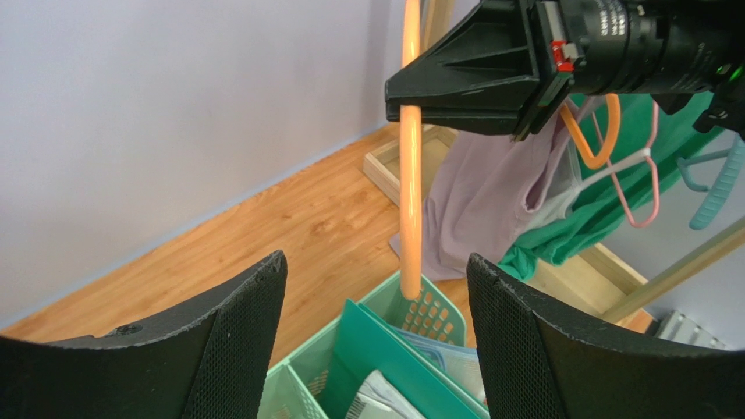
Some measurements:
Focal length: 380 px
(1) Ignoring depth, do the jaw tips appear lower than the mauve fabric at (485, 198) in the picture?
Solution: yes
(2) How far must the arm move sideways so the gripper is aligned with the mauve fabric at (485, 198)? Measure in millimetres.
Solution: 159 millimetres to the right
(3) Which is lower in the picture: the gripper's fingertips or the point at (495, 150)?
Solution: the gripper's fingertips
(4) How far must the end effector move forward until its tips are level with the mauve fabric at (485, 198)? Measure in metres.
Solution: ~0.300 metres
